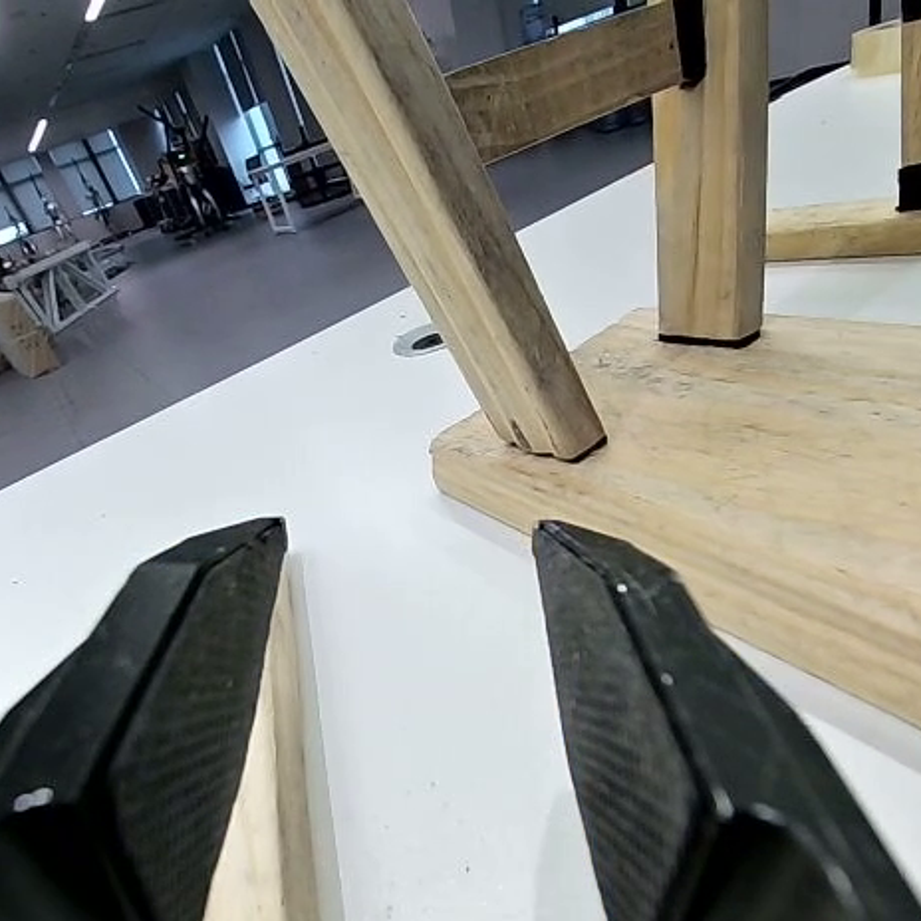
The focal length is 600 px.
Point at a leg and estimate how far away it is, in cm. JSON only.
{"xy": [358, 58], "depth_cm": 14.3}
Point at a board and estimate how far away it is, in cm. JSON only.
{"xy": [822, 475], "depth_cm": 16.6}
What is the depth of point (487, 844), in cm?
13.8
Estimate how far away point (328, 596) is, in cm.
22.8
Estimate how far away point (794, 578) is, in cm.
14.2
